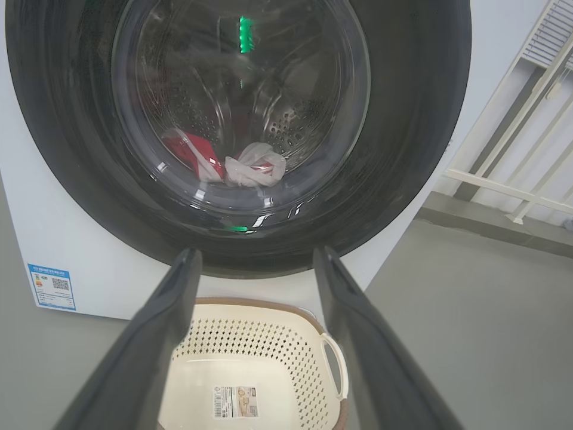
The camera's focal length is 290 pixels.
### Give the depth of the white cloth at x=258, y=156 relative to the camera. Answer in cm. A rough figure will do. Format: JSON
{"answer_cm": 48}

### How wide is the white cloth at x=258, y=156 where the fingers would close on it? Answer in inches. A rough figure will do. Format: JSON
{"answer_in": 4}

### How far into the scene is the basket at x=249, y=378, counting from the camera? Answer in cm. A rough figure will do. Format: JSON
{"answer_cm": 54}

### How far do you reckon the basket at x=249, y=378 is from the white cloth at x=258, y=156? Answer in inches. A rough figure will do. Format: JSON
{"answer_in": 16}

